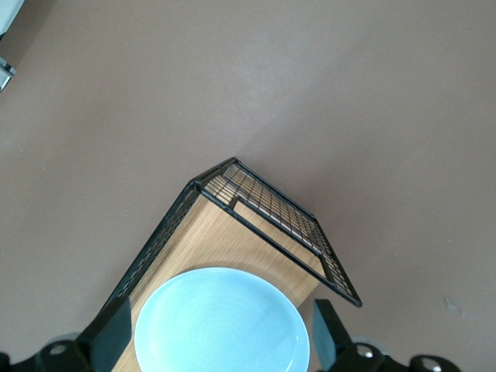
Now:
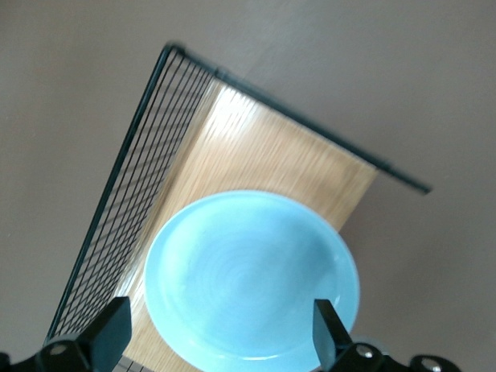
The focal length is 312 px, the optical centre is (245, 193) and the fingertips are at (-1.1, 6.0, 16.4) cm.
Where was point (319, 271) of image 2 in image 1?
[280, 335]
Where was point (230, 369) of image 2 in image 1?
out of view
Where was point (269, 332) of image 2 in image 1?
out of view
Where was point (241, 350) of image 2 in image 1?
out of view
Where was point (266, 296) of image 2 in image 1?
[235, 349]
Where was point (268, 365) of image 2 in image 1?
out of view
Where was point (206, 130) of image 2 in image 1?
[202, 216]
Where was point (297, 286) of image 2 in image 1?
[261, 344]
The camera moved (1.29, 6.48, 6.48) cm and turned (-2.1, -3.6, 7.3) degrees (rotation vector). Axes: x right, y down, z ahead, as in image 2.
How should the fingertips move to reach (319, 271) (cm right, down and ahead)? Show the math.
Same point in image 1: (280, 335)
Lens distortion: small
Without the rotation = (280, 335) rotated by (2.1, 3.6, -7.3) degrees = (316, 316)
Shift in y = 316 - 271 = 45 px
Pixels from centre = 316 - 193 = 123 px
Depth = (focal length * move down - pixels from centre * move ahead) / shift = (312 * 6.48 - 123 * 6.48) / 45 = (2021.76 - 797.04) / 45 = 1224.72 / 45 = 27.2 cm
Right of the camera = (x - centre x) * depth / focal length = (319 - 245) * 27.2 / 312 = 6.5 cm
Down from the camera = (y - centre y) * depth / focal length = (271 - 193) * 27.2 / 312 = 6.8 cm
From the fingertips = (right, down, depth) - fingertips = (6.5, 6.8, 27.2) - (-1.1, 6.0, 16.4) = (7.6, 0.8, 10.8) cm
If I closed now, would that point be between the fingertips? no
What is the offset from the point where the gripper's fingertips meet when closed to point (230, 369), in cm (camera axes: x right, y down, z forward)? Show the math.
Same point in image 1: out of view, so can't triangulate
Depth by eye: about 28.9 cm
Right of the camera: about -1.4 cm
Down from the camera: about 16.5 cm
From the fingertips = (right, down, depth) - fingertips = (-1.4, 16.5, 28.9) - (-1.1, 6.0, 16.4) = (-0.3, 10.5, 12.5) cm
If I closed now, would that point be between the fingertips? no
